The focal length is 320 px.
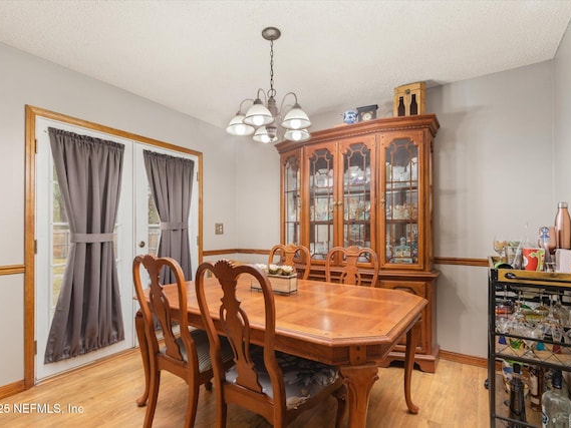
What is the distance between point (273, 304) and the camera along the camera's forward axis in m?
1.27

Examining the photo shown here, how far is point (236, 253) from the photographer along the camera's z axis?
4367 millimetres

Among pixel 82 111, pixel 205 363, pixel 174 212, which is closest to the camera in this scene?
pixel 205 363

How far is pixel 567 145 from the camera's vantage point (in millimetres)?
2105

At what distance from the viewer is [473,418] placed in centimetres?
194

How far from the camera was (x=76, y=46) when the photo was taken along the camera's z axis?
2367 millimetres

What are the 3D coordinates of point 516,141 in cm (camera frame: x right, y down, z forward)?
(192, -60, 260)

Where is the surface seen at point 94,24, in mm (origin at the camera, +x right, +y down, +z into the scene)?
(-1240, -1235, 2115)

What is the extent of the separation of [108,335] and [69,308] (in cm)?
44

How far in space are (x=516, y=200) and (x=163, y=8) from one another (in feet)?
9.71

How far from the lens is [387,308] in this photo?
165 cm

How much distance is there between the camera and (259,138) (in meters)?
2.30

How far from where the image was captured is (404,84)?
291cm

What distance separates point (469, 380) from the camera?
2438 mm

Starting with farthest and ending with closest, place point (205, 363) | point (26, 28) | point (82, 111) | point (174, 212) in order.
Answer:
point (174, 212) > point (82, 111) > point (26, 28) > point (205, 363)

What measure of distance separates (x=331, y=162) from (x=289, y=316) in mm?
1945

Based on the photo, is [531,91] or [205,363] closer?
[205,363]

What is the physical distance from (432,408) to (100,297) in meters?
2.71

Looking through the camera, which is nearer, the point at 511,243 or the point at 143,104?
the point at 511,243

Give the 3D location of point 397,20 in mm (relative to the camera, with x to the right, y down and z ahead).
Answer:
(718, -1236, 2020)

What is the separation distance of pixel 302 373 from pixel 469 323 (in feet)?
6.44

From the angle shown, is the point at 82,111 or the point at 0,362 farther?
the point at 82,111

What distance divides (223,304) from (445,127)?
2.59m
